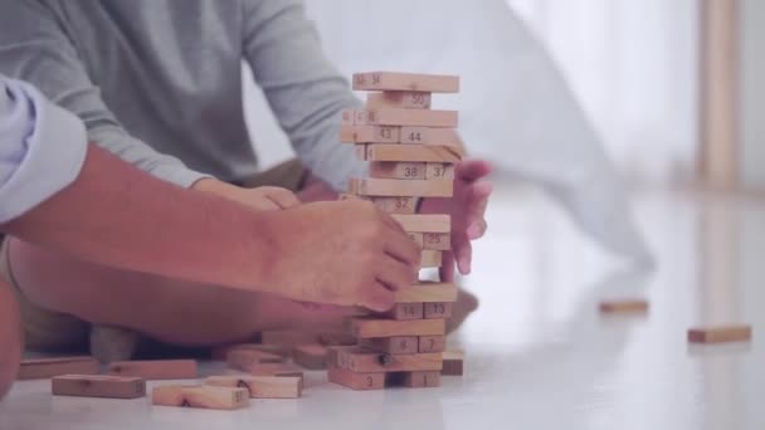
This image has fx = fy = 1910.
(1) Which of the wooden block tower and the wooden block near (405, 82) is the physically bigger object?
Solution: the wooden block tower
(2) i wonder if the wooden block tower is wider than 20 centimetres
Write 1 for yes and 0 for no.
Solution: 0
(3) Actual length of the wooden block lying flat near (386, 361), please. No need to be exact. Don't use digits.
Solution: seven centimetres
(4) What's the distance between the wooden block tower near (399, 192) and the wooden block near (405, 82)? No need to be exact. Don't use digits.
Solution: eight centimetres
